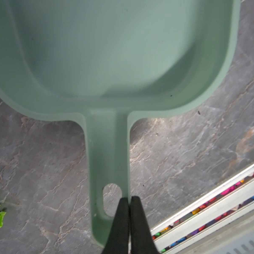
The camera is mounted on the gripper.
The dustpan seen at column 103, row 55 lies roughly 101 millimetres from the fingertips.
